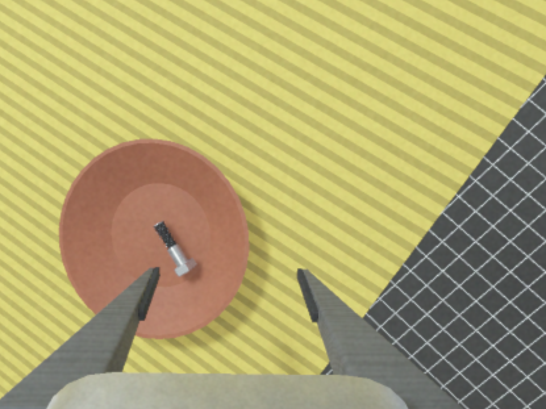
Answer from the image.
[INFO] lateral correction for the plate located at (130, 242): 3.0 in to the left
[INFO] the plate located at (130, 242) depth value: 11.1 in
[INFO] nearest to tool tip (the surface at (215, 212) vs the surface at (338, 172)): the surface at (215, 212)
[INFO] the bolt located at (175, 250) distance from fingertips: 4.0 in
